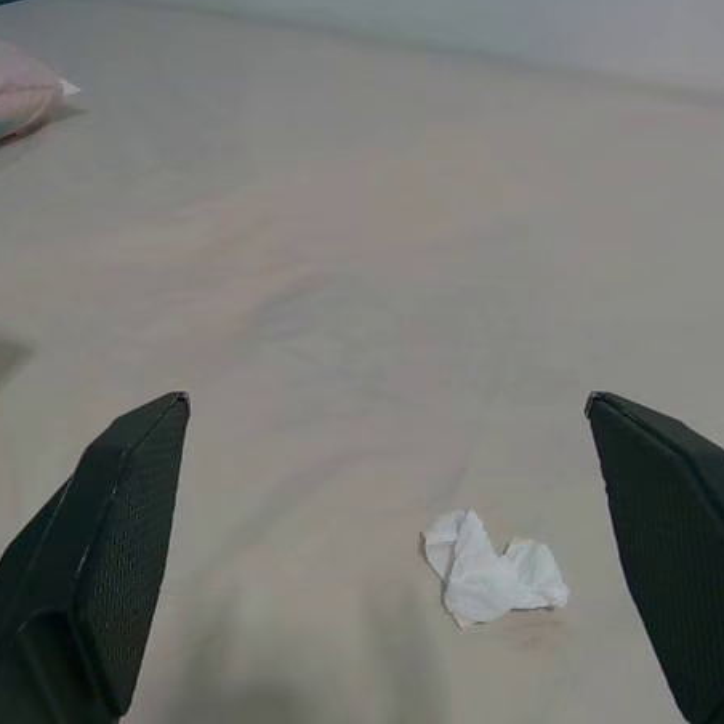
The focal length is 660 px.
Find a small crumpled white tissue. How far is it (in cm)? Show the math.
Position in the image: (494, 569)
Edges: (440, 586), (543, 544)
Size in pixels = sqrt((543 - 440)**2 + (586 - 544)**2) = 111 px
Physical size ~ 5.5 cm
Depth = focal length * physical size / size in pixels = 660 * 5.5 / 111 = 32.7 cm
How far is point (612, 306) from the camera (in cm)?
48.2
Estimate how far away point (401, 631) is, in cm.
29.7
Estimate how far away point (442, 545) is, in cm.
32.4
